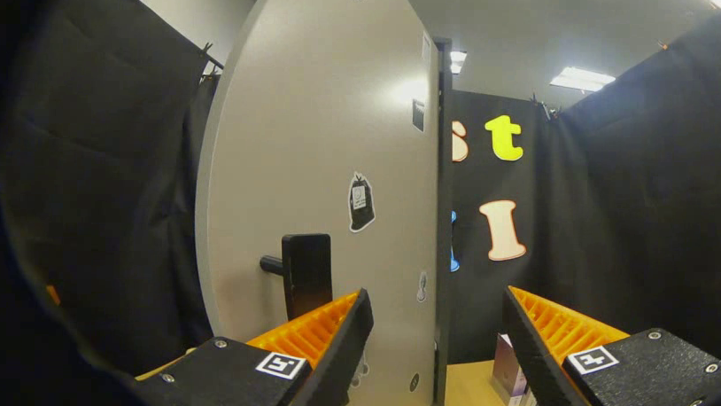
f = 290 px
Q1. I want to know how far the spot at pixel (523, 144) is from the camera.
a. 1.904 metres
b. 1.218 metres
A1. b.

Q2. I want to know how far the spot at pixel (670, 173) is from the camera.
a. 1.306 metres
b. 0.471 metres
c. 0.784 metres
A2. b.

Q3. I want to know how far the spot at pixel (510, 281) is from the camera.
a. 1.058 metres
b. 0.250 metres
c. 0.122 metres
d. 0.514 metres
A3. a.

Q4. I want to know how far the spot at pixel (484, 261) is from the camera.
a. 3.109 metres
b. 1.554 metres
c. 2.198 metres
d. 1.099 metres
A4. d.

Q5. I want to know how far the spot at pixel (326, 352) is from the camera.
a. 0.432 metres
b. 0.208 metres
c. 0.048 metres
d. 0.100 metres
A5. d.

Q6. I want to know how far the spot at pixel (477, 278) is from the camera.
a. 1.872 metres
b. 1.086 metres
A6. b.

